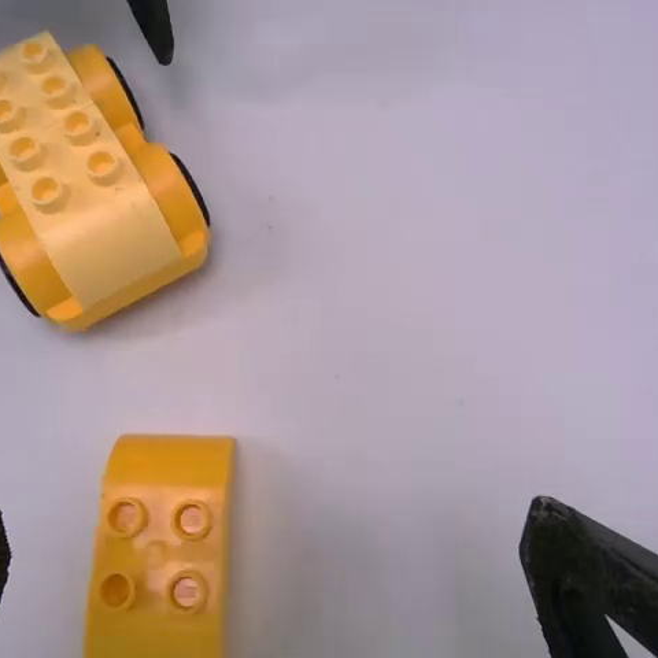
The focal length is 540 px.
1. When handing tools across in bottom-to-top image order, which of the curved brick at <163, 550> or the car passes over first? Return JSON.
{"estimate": "the curved brick"}
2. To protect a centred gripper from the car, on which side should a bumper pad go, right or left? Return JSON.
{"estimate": "left"}
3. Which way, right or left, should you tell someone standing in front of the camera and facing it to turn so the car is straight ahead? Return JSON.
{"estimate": "right"}
